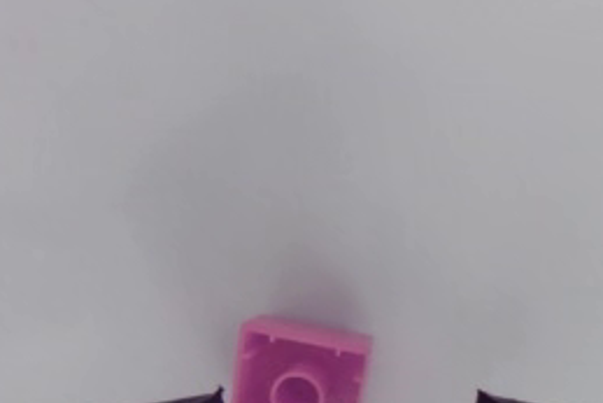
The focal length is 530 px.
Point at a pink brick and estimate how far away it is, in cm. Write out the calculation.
Location: (301, 362)
Edges: (236, 380), (360, 402)
Apparent span = sqrt((360 - 236)^2 + (402 - 380)^2) = 126 px
Physical span: about 3.1 cm
Distance from the camera = focal length * physical span / apparent span = 530 * 3.1 / 126 = 13.0 cm
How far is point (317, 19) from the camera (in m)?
0.140
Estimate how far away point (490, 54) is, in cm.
13.6
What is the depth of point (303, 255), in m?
0.143
